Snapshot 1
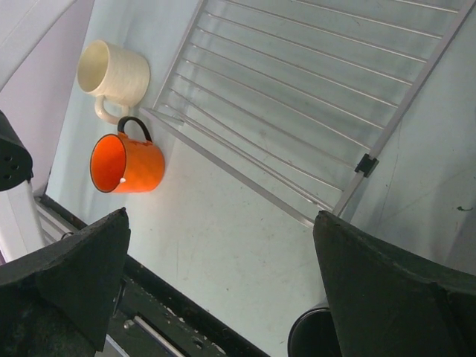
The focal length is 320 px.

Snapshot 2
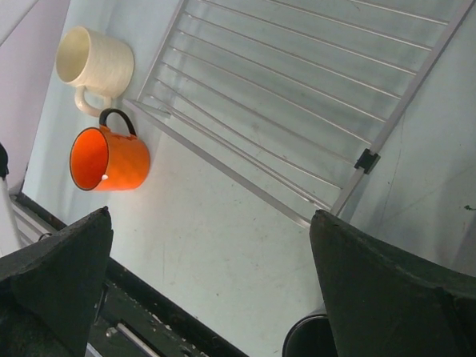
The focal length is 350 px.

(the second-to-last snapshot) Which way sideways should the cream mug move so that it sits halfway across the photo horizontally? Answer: right
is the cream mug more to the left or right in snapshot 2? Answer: left
